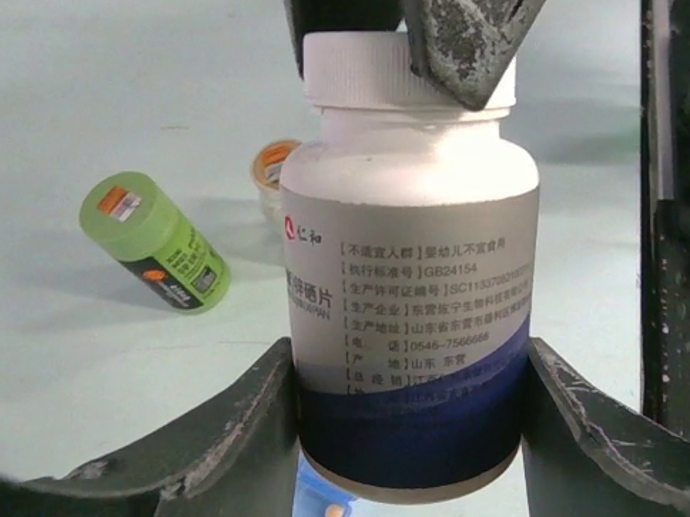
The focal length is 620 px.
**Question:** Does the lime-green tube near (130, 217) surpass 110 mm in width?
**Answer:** No

